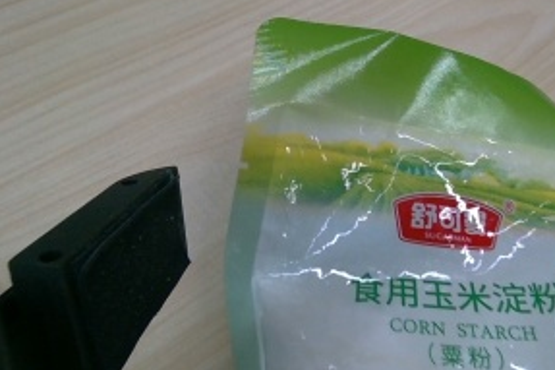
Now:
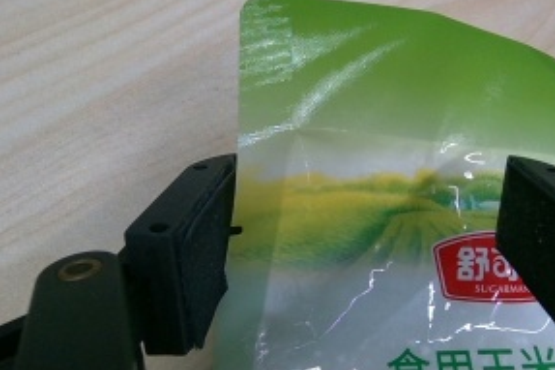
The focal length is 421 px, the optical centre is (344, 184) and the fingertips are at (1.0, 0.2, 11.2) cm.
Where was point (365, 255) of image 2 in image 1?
[338, 200]
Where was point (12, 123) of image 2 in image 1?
[115, 110]
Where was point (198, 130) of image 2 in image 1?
[233, 121]
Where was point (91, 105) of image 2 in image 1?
[165, 101]
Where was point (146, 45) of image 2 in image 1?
[205, 61]
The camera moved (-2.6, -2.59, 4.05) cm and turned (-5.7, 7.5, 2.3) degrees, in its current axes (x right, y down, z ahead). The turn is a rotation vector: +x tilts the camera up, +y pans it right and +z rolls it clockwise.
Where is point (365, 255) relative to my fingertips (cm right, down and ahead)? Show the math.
Match in image 1: (338, 200)
Lens distortion: small
With the camera's turn undone = (338, 200) rotated by (5.7, -7.5, -2.3) degrees = (282, 159)
Disparity in y = 159 - 255 = -96 px
Pixels from centre = 159 - 184 = -25 px
Depth = (focal length × move down - pixels from centre × move ahead) / disparity = (421 × (-2.59) - (-25) × 4.05) / (-96) = (-1090.39 - (-101.25)) / (-96) = -989.14 / (-96) = 10.3 cm
Right of the camera = (x - centre x) × depth / focal length = (365 - 344) × 10.3 / 421 = 0.5 cm
Down from the camera = (y - centre y) × depth / focal length = (255 - 184) × 10.3 / 421 = 1.7 cm
Offset = (right, down, depth) - fingertips = (0.5, 1.7, 10.3) - (1.0, 0.2, 11.2) = (-0.5, 1.5, -0.9) cm
Would closing now pinch that exact spot? maybe
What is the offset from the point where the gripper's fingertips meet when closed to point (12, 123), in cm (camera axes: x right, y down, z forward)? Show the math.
Match in image 1: (115, 110)
Lens distortion: small
With the camera's turn undone = (115, 110) rotated by (5.7, -7.5, -2.3) degrees = (27, 69)
Disparity in y = 69 - 123 = -54 px
Pixels from centre = 69 - 184 = -115 px
Depth = (focal length × move down - pixels from centre × move ahead) / disparity = (421 × (-2.59) - (-115) × 4.05) / (-54) = (-1090.39 - (-465.75)) / (-54) = -624.64 / (-54) = 11.6 cm
Right of the camera = (x - centre x) × depth / focal length = (12 - 344) × 11.6 / 421 = -9.1 cm
Down from the camera = (y - centre y) × depth / focal length = (123 - 184) × 11.6 / 421 = -1.7 cm
Offset = (right, down, depth) - fingertips = (-9.1, -1.7, 11.6) - (1.0, 0.2, 11.2) = (-10.1, -1.9, 0.4) cm
Would closing now pinch that exact spot? no
